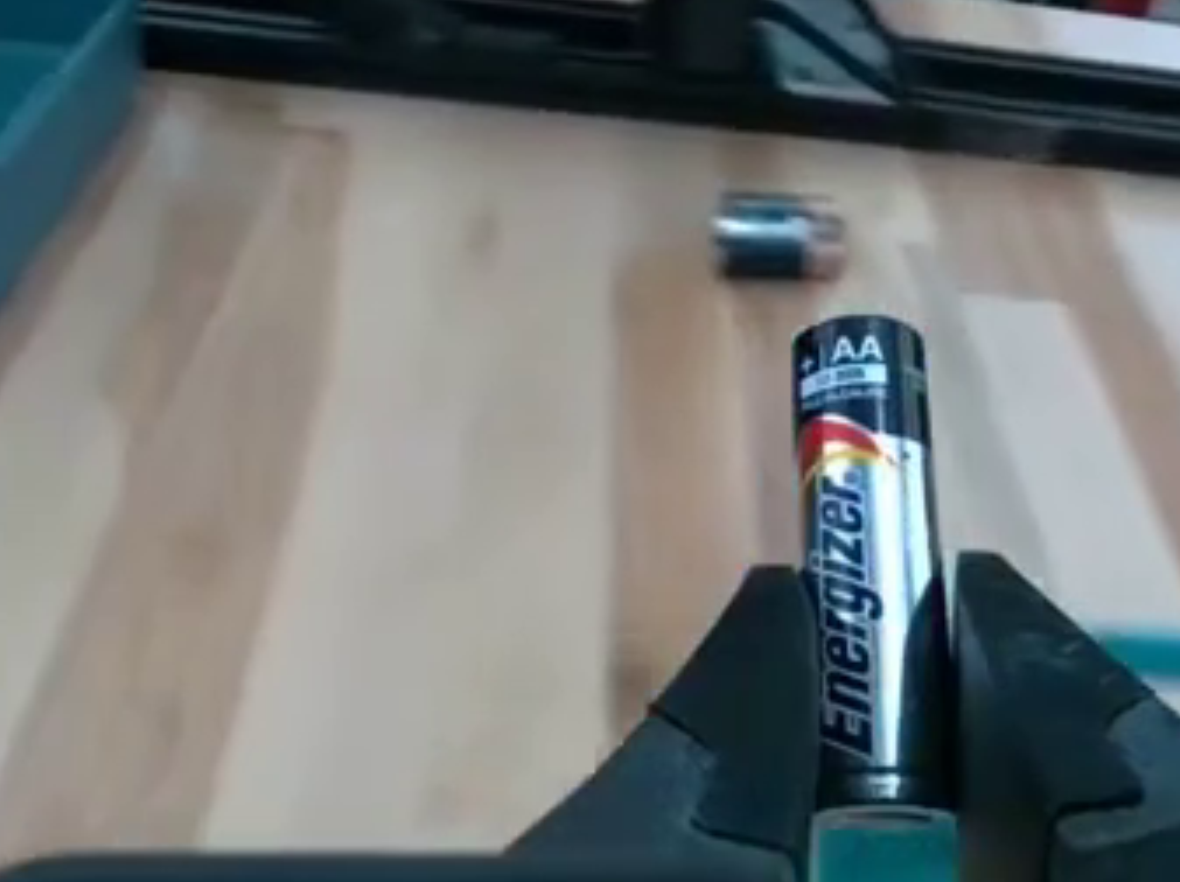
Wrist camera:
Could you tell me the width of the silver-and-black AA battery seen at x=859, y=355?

12 mm

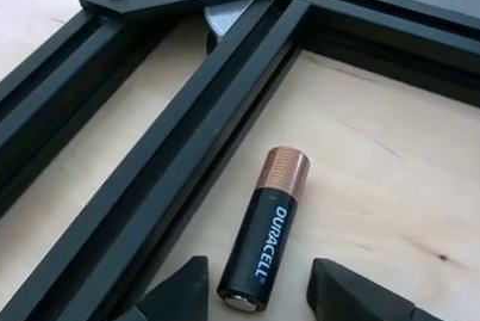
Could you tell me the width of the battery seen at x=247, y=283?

13 mm

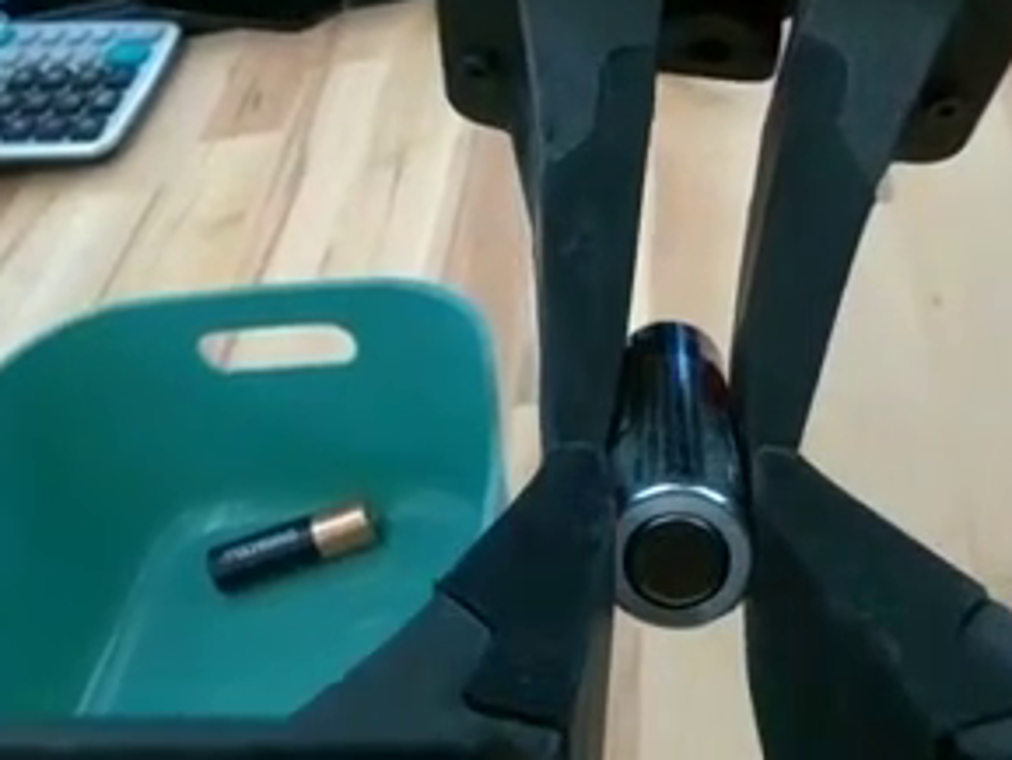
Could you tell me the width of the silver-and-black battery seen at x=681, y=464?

12 mm

